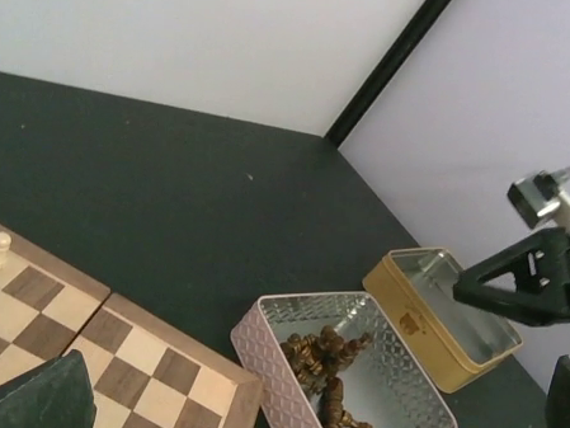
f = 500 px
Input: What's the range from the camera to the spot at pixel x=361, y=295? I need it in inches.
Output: 21.6
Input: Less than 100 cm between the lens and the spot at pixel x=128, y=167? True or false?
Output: True.
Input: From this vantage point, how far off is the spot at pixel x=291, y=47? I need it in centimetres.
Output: 81.2
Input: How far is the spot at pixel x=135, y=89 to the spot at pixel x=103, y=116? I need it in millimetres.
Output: 115
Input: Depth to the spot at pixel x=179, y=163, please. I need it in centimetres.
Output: 63.1
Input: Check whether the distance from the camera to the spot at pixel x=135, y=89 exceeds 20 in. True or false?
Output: True.
